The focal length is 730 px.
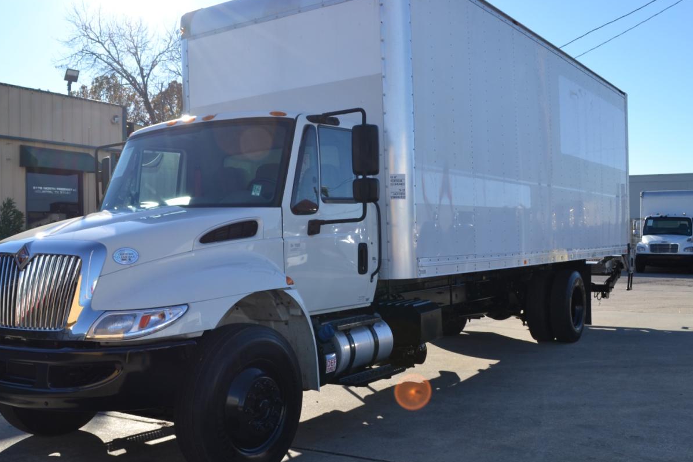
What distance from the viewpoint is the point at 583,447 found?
17.9ft

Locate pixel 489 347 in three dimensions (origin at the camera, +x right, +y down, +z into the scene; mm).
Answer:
(2089, 1698, 10649)

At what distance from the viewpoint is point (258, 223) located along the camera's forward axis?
5.18m

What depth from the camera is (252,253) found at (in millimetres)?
5086

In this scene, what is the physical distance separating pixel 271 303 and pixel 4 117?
597 inches

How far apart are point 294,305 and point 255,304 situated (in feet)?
1.04

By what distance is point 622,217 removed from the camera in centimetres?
1265

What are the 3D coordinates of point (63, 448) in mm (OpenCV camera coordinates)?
(-2194, 1692, 5598)

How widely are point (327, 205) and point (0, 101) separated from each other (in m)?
14.9

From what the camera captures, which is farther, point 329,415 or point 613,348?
point 613,348

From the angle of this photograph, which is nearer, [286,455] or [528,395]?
[286,455]

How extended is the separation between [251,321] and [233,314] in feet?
1.27

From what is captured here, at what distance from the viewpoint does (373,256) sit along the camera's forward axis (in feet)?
20.9

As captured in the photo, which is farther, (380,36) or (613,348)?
(613,348)

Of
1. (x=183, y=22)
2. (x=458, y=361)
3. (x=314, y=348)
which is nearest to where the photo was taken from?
(x=314, y=348)

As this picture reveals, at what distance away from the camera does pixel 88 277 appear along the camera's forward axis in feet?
14.2

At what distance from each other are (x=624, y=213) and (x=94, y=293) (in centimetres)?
1066

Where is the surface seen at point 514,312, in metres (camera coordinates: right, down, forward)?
(2.43, 1.17, 10.52)

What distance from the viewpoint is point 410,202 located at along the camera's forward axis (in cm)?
638

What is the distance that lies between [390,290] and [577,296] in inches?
192

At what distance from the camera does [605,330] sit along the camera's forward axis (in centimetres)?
1239

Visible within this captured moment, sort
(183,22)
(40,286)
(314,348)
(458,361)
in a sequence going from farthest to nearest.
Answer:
(458,361)
(183,22)
(314,348)
(40,286)

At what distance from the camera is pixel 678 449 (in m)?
5.37
